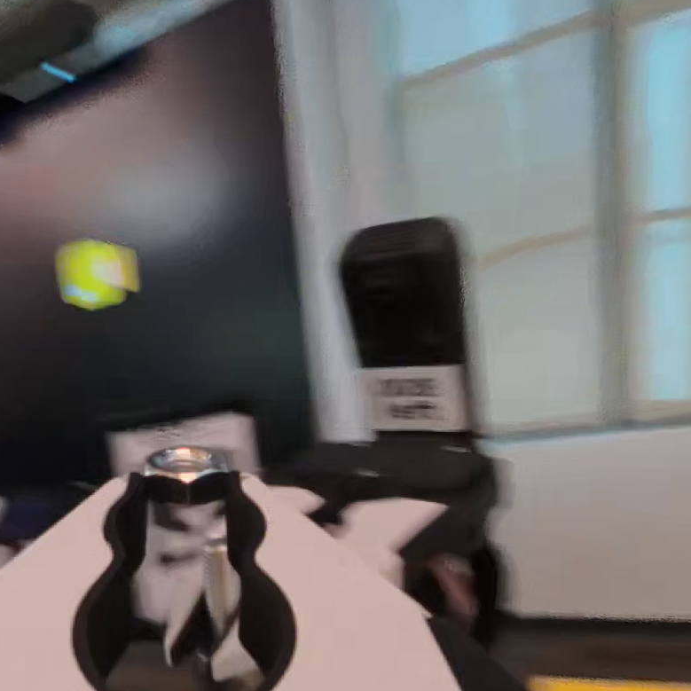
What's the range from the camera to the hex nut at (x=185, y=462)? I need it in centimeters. 14 centimeters.
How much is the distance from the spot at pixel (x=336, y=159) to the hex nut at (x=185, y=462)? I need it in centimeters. 298 centimeters.
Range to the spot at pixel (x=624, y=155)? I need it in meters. 2.93 meters.
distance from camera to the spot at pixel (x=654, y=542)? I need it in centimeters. 275 centimeters.
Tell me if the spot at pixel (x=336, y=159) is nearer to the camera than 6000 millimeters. Yes.
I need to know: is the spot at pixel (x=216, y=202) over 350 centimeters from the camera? No.
